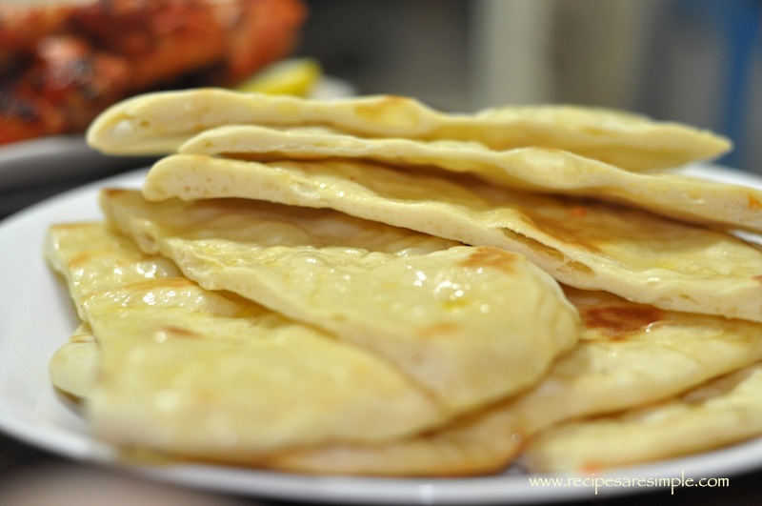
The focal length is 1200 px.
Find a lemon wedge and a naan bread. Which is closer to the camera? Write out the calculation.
Lemon wedge: at (285, 78), depth ≈ 58.9 cm
Naan bread: at (406, 122), depth ≈ 31.6 cm
Comparison: 31.6 < 58.9
Closer to the camera: naan bread
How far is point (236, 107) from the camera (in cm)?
31.4
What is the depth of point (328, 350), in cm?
25.1
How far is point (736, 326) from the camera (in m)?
0.28
